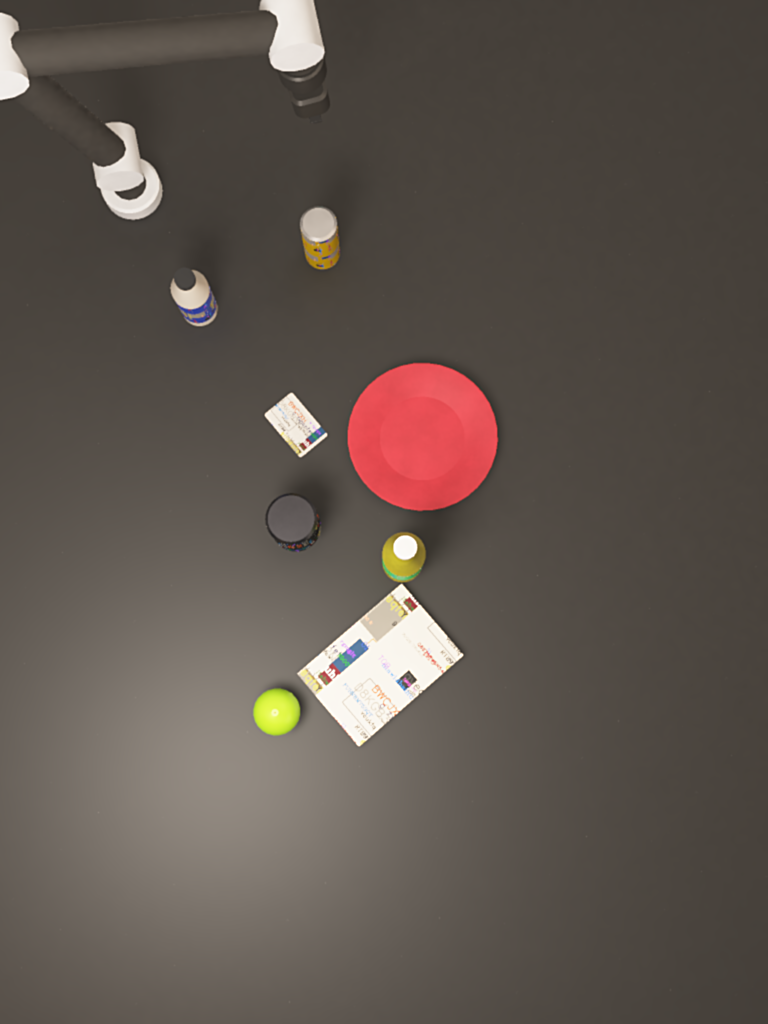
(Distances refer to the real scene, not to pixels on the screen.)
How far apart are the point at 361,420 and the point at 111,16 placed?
764 mm

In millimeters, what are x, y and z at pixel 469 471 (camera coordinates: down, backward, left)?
(-61, -1883, -128)

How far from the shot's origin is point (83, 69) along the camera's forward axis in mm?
1506

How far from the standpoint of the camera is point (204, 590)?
1872 millimetres

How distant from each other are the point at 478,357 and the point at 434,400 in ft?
0.315

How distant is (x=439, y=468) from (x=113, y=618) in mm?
535

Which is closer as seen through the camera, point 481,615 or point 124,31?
point 124,31

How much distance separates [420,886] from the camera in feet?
5.969

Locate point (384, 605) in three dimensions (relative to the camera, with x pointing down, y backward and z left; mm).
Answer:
(138, -1857, -1)

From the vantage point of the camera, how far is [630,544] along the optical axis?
1.882 metres

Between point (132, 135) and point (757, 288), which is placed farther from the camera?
point (757, 288)

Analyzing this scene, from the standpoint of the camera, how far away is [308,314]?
1925 millimetres

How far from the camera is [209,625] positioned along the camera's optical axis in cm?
186.6

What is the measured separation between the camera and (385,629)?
1.853 m

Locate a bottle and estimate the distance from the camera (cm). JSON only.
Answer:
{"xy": [403, 557], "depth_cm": 164.7}

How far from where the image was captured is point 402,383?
189.9cm

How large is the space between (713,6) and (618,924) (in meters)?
1.419

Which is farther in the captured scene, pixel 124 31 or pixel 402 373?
pixel 402 373
